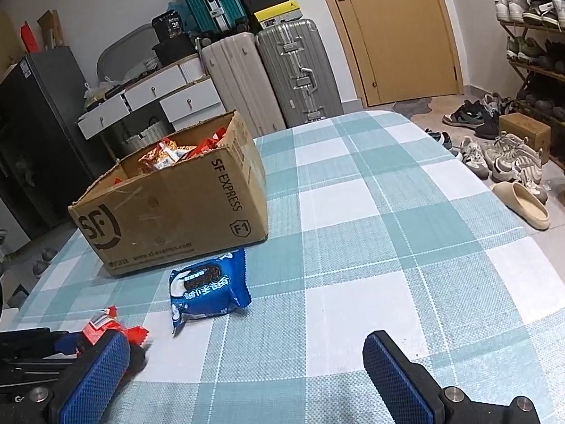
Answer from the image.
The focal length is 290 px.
Query: Which way does the cardboard box at (205, 205) have to go in the picture to reach the blue Oreo packet? Up or down?
(A) up (B) down
Result: (B) down
Query: Would you say the blue Oreo packet is narrower than 3 cm?
(A) Yes (B) No
Result: (B) No
